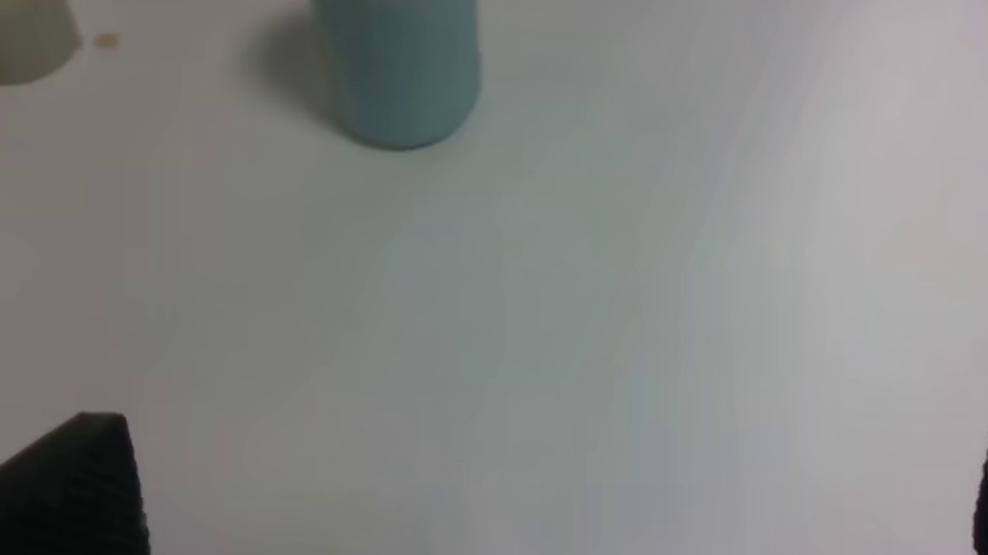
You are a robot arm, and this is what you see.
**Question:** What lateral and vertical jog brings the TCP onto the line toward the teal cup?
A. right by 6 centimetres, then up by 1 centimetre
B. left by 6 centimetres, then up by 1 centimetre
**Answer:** B. left by 6 centimetres, then up by 1 centimetre

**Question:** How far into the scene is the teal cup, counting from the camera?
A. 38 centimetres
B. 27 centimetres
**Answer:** A. 38 centimetres

